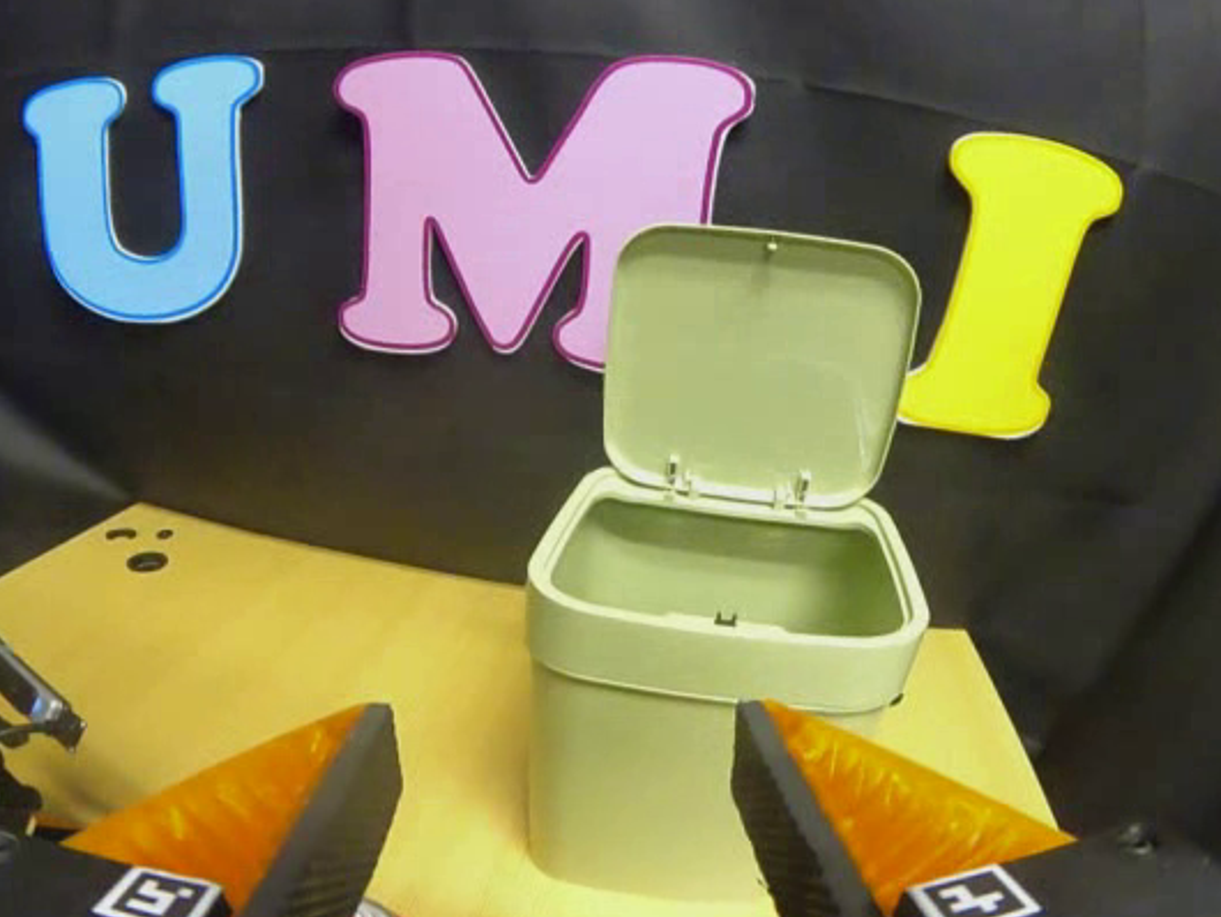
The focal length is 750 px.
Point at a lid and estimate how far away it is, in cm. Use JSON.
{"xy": [756, 314], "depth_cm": 45.3}
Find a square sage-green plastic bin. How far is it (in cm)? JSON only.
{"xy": [724, 590], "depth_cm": 55.2}
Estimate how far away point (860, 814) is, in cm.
9.5
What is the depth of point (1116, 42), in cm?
43.7
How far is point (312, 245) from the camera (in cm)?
65.0
